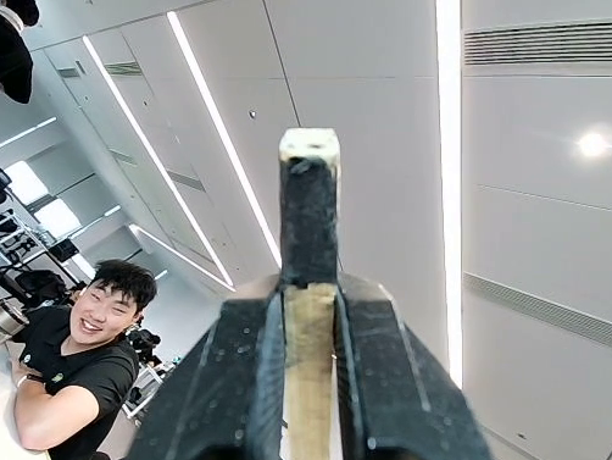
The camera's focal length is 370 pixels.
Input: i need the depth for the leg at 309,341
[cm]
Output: 8.6 centimeters or so.
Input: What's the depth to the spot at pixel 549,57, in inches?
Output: Approximately 60.2 inches.
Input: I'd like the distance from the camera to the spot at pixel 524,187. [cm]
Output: It's roughly 185.8 centimeters from the lens.
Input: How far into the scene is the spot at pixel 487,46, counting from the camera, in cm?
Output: It's roughly 164.9 centimeters from the lens.
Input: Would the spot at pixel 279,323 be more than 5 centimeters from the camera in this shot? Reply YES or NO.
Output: YES.
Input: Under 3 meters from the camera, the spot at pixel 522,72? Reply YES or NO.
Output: YES.
